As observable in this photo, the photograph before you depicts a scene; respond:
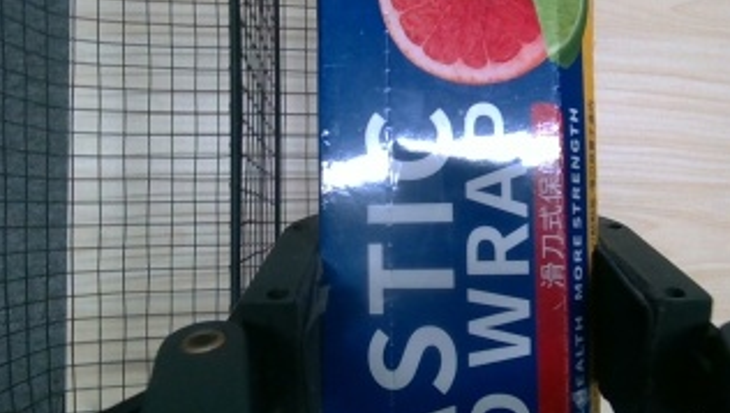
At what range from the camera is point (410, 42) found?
0.086 m

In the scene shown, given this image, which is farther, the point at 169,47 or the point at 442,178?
the point at 169,47

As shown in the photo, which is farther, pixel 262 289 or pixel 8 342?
pixel 8 342

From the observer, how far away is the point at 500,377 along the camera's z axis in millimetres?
80

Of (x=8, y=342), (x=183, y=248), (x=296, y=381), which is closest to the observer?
(x=296, y=381)

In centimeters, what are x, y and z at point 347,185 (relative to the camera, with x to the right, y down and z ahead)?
(-0.3, -0.3, 8.6)

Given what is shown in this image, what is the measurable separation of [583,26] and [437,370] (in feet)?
0.205

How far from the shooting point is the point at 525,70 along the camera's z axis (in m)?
0.083

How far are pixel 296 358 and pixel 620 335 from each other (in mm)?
50

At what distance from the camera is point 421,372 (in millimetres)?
82

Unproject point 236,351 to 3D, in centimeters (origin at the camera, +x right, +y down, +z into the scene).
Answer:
(-1.7, 1.9, 6.6)

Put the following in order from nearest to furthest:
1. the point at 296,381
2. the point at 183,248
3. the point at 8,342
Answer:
the point at 296,381 → the point at 183,248 → the point at 8,342

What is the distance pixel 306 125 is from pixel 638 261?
0.910 ft

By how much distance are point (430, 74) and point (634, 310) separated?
0.162 feet

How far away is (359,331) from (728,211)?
0.387 m

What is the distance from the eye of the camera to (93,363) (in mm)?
325

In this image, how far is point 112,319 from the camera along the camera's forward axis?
0.326 m

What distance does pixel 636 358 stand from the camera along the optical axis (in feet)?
0.232

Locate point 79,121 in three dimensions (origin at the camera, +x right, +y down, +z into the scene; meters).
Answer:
(-0.177, -0.053, 0.327)

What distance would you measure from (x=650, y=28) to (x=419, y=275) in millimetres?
365

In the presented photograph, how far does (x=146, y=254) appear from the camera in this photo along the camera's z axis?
0.328 metres

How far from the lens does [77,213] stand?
326mm

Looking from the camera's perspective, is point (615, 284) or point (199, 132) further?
point (199, 132)
